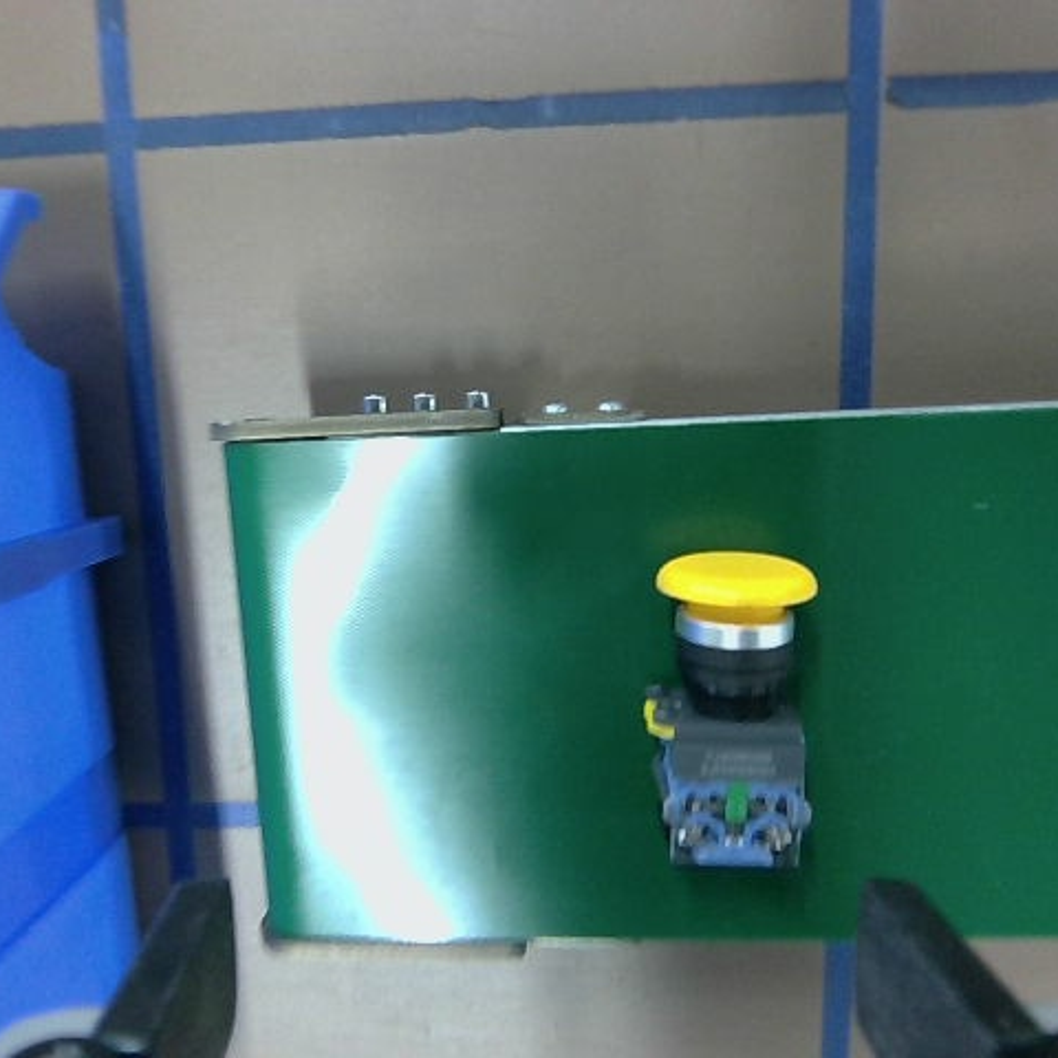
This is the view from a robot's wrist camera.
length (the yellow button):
41 millimetres
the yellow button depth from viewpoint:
266 millimetres
